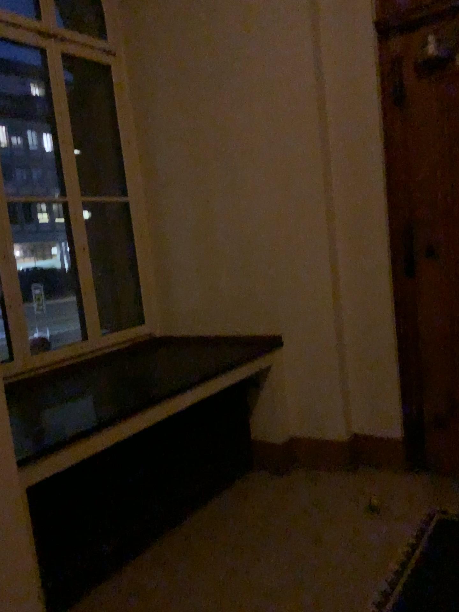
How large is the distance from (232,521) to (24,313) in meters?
1.75

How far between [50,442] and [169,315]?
6.41 feet

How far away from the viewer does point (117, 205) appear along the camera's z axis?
391 cm

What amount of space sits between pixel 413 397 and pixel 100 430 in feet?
7.03

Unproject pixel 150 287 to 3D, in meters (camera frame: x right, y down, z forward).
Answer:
(-0.60, -0.10, 3.93)

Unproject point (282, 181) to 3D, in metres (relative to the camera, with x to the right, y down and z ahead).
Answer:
(0.36, -0.78, 3.38)

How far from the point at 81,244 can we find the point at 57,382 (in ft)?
2.94

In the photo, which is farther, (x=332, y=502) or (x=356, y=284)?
(x=356, y=284)

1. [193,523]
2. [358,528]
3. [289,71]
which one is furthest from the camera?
[289,71]

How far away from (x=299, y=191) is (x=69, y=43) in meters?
1.83

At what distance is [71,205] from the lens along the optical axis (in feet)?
10.7

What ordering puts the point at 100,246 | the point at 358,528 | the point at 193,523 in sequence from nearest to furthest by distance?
the point at 358,528
the point at 193,523
the point at 100,246

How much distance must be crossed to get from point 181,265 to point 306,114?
55.0 inches

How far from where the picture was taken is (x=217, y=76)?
137 inches

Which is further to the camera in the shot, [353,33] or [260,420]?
[260,420]

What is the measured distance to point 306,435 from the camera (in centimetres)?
357

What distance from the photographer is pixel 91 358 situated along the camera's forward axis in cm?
345

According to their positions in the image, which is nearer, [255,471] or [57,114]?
[57,114]

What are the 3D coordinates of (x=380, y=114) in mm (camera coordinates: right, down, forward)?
(954, -1161, 3188)

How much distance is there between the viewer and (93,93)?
4043 mm

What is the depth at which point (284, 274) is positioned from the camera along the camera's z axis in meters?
3.48

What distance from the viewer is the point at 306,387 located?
3525mm

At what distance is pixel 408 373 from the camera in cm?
338
